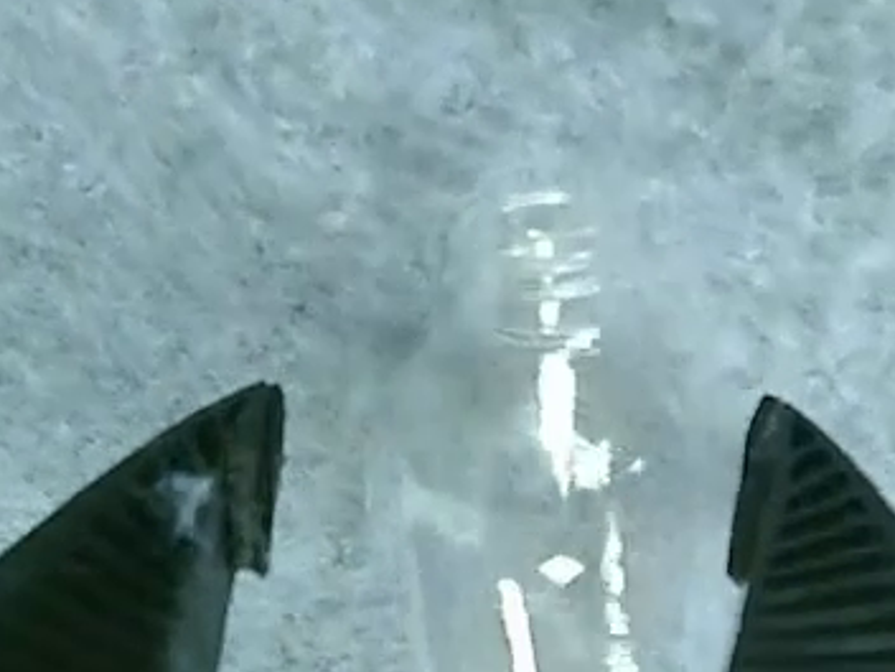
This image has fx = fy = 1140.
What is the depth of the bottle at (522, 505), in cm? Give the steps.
Actual size: about 3.9 cm
Edge pixels: (383, 514), (654, 498)
Apparent size = sqrt((654 - 383)^2 + (514 - 498)^2) = 271 px
Distance = focal length * actual size / apparent size = 1140 * 3.9 / 271 = 16.4 cm
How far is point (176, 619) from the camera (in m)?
0.093
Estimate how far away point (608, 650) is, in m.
0.172
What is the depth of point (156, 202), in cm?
14.9
